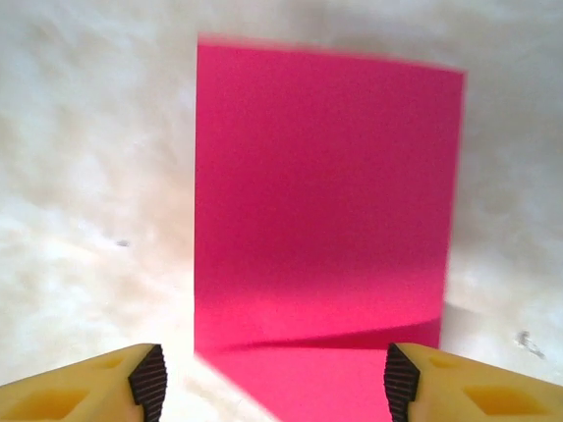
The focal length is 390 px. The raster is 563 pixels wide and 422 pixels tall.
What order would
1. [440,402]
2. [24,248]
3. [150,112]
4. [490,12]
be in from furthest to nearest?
1. [24,248]
2. [150,112]
3. [490,12]
4. [440,402]

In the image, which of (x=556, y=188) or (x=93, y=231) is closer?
(x=556, y=188)

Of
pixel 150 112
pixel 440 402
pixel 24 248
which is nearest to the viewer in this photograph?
pixel 440 402

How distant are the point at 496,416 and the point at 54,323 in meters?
0.206

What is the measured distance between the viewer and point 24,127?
189 mm

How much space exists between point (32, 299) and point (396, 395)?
0.631 feet

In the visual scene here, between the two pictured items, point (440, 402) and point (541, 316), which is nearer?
point (440, 402)

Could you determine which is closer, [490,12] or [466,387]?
[466,387]

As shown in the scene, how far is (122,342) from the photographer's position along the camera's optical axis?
0.188m

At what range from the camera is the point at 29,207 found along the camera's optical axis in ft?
0.632

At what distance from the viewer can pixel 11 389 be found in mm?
67

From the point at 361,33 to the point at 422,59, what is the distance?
0.026m

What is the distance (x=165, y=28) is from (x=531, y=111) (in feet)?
0.491

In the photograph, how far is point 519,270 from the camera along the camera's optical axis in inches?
5.75

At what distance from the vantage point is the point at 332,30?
0.153 meters

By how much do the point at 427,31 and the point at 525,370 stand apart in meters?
0.135

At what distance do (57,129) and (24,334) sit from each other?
11.1 centimetres

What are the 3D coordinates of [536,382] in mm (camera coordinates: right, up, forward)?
(46, -31, 70)

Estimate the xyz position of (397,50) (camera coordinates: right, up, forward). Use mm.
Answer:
(44, 61, 148)

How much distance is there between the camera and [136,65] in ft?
0.565

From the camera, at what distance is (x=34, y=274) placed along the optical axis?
196 millimetres

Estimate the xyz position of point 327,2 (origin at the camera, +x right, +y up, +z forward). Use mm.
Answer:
(18, 82, 152)

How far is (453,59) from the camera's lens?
5.67 inches
